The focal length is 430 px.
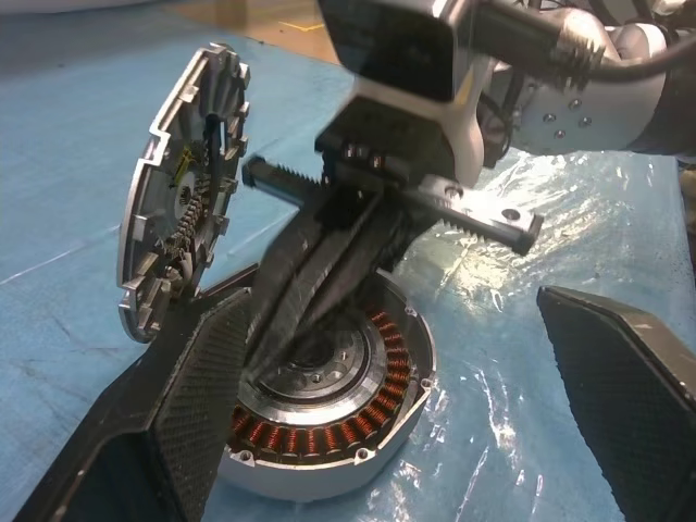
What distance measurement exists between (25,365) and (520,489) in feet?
0.656

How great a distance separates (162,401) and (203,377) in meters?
0.013

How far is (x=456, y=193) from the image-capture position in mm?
143

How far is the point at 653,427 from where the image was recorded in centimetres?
6.4

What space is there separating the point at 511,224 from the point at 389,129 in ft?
0.172

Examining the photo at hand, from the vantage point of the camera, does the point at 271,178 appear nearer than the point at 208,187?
No

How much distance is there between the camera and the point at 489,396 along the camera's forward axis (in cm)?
18.3

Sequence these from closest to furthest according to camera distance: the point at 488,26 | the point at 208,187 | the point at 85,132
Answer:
the point at 488,26 → the point at 208,187 → the point at 85,132

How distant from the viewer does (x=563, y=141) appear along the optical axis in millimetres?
207

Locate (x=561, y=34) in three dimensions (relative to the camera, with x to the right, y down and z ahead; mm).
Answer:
(55, -60, 109)

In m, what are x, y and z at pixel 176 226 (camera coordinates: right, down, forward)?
(-0.050, -0.011, 0.123)

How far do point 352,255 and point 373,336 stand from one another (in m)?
0.038

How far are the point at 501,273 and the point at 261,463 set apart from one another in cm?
17.6

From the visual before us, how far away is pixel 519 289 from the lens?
238 mm

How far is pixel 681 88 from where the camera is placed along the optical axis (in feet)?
0.604

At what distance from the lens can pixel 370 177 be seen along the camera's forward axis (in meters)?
0.147

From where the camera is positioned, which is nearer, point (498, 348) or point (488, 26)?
point (488, 26)

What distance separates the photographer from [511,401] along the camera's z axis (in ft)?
0.599

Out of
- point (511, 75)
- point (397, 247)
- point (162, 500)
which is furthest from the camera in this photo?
point (511, 75)

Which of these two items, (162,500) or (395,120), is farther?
(395,120)

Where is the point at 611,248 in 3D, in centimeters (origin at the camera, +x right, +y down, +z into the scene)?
(17.4, -1.0, 28.0)

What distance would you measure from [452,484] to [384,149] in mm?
123

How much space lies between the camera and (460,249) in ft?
0.858
